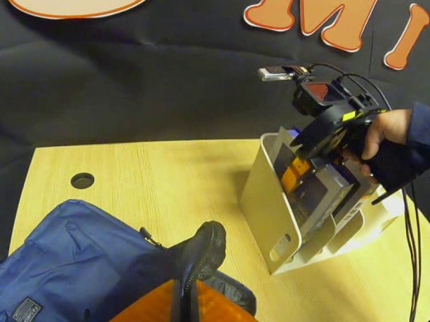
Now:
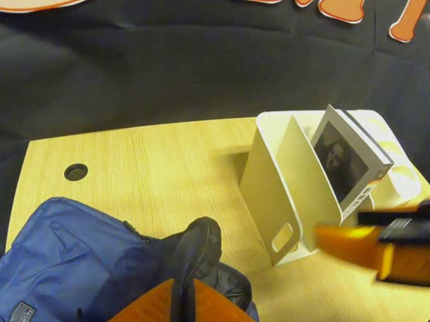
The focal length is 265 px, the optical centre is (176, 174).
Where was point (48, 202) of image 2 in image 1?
[66, 203]
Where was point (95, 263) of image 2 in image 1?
[107, 265]
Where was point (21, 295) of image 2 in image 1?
[28, 290]
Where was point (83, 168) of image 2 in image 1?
[89, 178]
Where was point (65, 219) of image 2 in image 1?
[82, 221]
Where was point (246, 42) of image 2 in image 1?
[253, 67]
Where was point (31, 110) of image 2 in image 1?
[43, 117]
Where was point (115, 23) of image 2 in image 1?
[137, 40]
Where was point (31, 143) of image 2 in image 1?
[38, 150]
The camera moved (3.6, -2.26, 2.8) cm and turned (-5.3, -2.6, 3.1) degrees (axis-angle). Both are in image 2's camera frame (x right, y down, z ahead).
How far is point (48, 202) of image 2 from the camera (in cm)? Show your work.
Same point in image 1: (66, 203)
Lens distortion: too large to triangulate
Depth by eye ≈ 37.8 cm
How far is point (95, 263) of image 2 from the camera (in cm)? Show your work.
Same point in image 1: (107, 265)
Lens distortion: too large to triangulate
Depth by eye ≈ 33.5 cm
